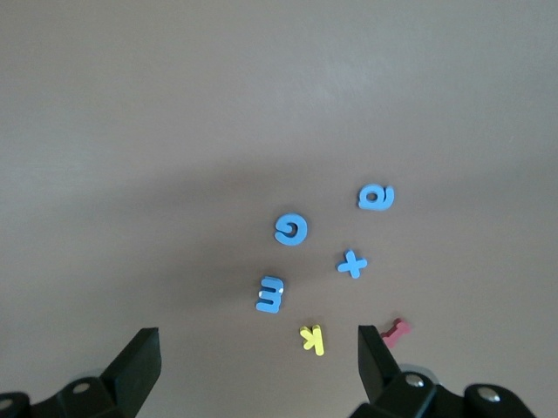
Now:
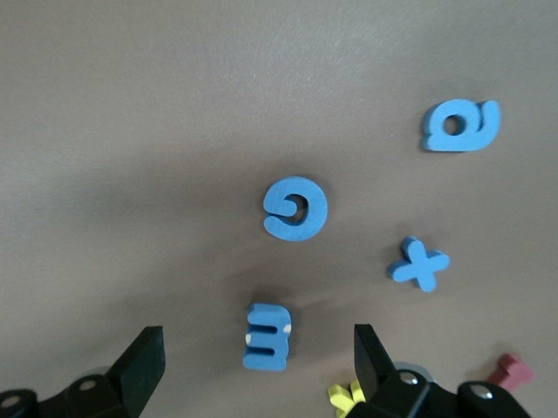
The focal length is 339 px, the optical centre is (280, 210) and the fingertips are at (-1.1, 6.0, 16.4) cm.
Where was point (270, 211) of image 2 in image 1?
[278, 229]
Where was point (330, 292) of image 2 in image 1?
[305, 273]
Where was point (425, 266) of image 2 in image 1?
[354, 265]
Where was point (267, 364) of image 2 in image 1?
[268, 308]
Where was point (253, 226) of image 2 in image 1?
[269, 235]
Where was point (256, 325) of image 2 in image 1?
[265, 287]
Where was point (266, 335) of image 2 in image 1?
[270, 293]
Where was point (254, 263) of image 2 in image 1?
[267, 254]
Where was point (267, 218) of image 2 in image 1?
[276, 232]
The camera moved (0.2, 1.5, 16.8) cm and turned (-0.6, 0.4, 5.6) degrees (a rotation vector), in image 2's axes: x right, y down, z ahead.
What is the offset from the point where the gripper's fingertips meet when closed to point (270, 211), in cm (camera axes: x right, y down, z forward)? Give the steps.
In image 1: (278, 229)
Lens distortion: small
Without the rotation = (278, 229) rotated by (0.6, -0.4, -5.6) degrees = (277, 226)
Shift in y = 226 - 211 = 15 px
Pixels from centre = 226 - 210 = 16 px
Depth = (focal length * move down - pixels from centre * move ahead) / shift = (339 * 1.5 - 16 * 16.8) / 15 = (508.5 - 268.8) / 15 = 239.7 / 15 = 16.0 cm
Right of the camera = (x - centre x) * depth / focal length = (270 - 280) * 16.0 / 339 = -0.5 cm
Down from the camera = (y - centre y) * depth / focal length = (211 - 210) * 16.0 / 339 = 0.0 cm
Offset = (right, down, depth) - fingertips = (-0.5, 0.0, 16.0) - (-1.1, 6.0, 16.4) = (0.6, -6.0, -0.4) cm
Between the fingers? no
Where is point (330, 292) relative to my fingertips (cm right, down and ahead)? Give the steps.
In image 1: (305, 273)
Lens distortion: small
Without the rotation = (305, 273) rotated by (0.6, -0.4, -5.6) degrees = (308, 267)
Shift in y = 267 - 292 = -25 px
Pixels from centre = 267 - 210 = 57 px
Depth = (focal length * move down - pixels from centre * move ahead) / shift = (339 * 1.5 - 57 * 16.8) / (-25) = (508.5 - 957.6) / (-25) = -449.1 / (-25) = 18.0 cm
Right of the camera = (x - centre x) * depth / focal length = (330 - 280) * 18.0 / 339 = 2.7 cm
Down from the camera = (y - centre y) * depth / focal length = (292 - 210) * 18.0 / 339 = 4.4 cm
Offset = (right, down, depth) - fingertips = (2.7, 4.4, 18.0) - (-1.1, 6.0, 16.4) = (3.8, -1.6, 1.6) cm
Between the fingers? no
